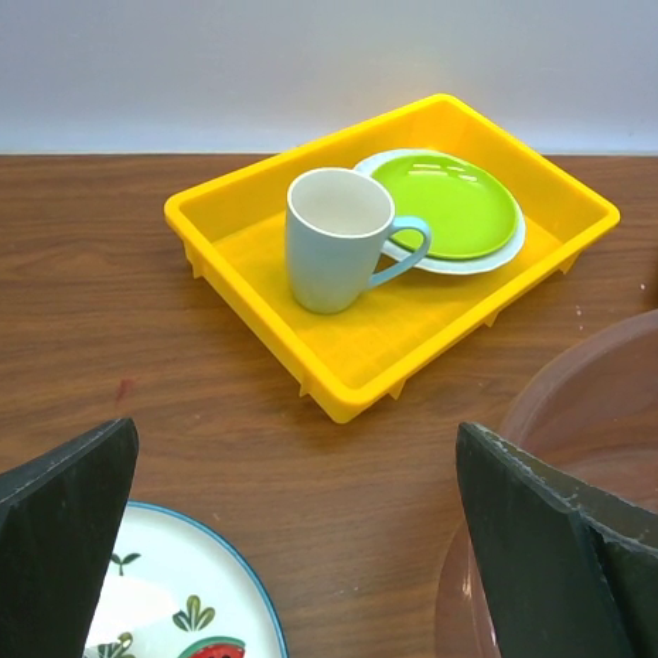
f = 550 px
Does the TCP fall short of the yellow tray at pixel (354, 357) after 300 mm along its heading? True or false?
false
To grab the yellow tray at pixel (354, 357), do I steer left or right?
right
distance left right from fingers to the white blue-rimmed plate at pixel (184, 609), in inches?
left: 2.7
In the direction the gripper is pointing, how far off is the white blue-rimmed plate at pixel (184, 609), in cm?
1.2
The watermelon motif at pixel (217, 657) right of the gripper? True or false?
false
